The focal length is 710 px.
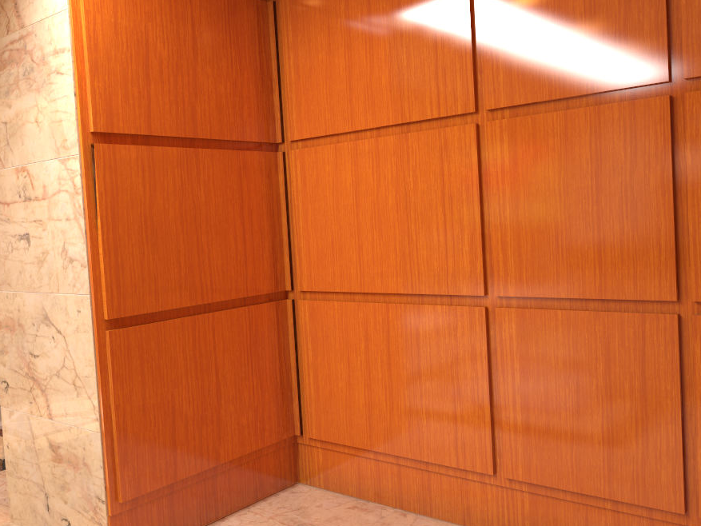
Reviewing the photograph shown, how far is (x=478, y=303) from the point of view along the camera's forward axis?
3.13m

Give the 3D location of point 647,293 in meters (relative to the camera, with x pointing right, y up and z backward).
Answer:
(1.12, -0.12, -2.64)

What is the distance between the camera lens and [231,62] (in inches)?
141

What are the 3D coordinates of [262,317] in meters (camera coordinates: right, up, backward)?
(-0.46, -0.29, -3.74)

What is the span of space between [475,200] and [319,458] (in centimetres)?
171

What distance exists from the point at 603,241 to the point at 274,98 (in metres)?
1.93

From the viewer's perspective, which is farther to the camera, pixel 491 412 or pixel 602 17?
pixel 491 412

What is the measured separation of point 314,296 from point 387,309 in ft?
1.63

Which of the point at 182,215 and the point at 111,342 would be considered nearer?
the point at 111,342

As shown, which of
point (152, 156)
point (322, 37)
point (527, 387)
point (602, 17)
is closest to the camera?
point (602, 17)

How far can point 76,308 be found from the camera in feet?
10.3

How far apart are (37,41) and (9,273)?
1.13m

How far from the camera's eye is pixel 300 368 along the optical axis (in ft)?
12.7

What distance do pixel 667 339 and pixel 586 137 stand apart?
0.83 m

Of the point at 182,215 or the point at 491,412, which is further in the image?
the point at 182,215

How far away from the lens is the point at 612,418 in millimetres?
2766

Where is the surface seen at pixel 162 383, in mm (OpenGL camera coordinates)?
(-858, -549, -3269)

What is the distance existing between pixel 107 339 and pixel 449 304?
1.51 meters

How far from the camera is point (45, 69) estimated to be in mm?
3122

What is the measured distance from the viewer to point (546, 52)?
2.81 metres

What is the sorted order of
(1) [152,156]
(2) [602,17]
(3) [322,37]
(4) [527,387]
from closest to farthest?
(2) [602,17] → (4) [527,387] → (1) [152,156] → (3) [322,37]

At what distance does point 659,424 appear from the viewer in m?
2.65

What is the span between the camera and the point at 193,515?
3.45 m
